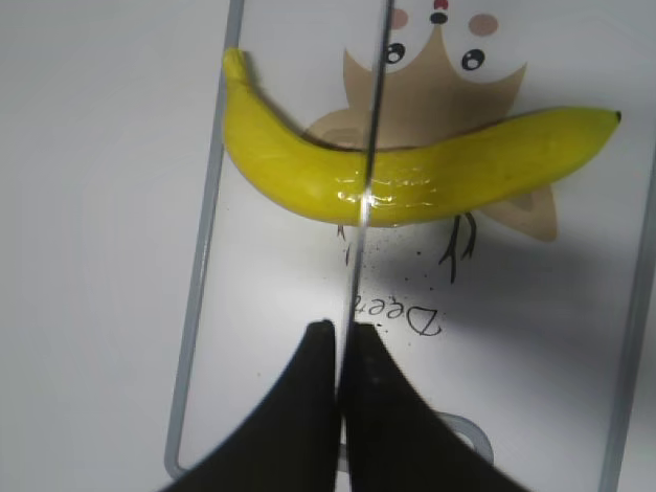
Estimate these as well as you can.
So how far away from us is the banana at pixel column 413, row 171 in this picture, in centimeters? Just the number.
21.4

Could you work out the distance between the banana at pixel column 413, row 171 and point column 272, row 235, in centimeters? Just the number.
8.4

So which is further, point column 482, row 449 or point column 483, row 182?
point column 482, row 449

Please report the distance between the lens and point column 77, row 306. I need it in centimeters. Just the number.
29.1

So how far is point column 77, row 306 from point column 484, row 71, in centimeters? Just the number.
24.7

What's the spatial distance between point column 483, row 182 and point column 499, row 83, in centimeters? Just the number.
6.0

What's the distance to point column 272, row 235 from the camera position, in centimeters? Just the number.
26.1

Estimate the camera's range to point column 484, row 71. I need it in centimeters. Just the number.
23.8

